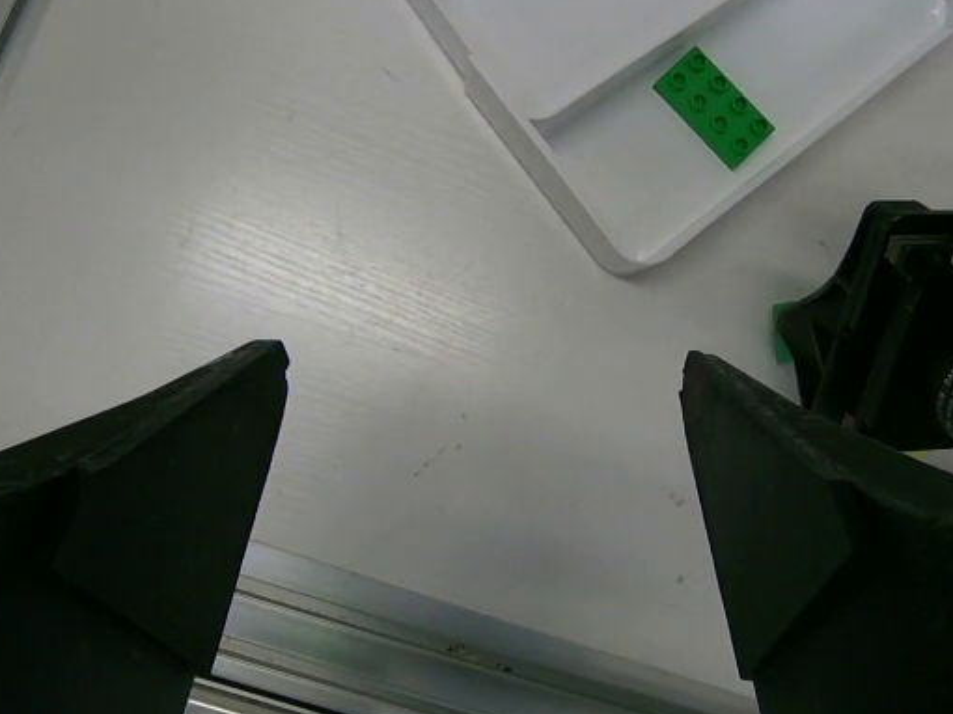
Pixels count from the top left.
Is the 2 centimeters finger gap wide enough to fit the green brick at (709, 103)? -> No.
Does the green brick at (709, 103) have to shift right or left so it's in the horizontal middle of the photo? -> Left.
